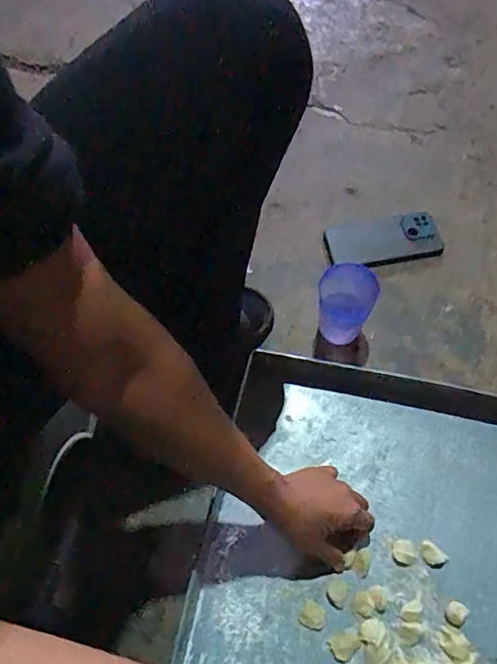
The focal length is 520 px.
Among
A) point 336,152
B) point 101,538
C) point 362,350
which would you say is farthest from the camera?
point 336,152

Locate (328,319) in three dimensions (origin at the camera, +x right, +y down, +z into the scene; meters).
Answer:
(0.115, -0.017, 0.760)

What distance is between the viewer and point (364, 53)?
41.79 inches

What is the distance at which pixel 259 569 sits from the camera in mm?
629

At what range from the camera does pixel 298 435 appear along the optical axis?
693 mm

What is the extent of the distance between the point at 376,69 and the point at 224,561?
91.8 cm

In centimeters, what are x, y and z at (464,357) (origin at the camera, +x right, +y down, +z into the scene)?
(30.6, 3.7, 74.5)

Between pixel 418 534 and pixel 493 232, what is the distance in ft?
1.607

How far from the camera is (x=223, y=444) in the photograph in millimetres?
466

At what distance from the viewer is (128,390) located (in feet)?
1.306

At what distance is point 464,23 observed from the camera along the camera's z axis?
109.6cm

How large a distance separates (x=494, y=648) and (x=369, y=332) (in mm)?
409

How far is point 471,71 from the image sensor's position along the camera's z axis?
40.36 inches

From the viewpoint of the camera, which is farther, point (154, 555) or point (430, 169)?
point (430, 169)

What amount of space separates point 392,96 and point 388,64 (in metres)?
0.079

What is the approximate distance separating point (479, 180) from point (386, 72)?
29.3 cm

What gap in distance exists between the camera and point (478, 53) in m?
1.047

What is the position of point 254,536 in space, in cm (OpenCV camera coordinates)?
(0.8, 25.3, 64.3)

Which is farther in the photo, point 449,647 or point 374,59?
point 374,59

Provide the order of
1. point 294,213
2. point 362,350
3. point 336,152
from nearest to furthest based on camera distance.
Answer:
point 362,350
point 294,213
point 336,152

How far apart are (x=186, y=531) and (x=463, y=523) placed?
0.338m

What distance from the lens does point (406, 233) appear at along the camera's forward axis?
84.3 centimetres

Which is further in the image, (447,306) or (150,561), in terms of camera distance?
(447,306)
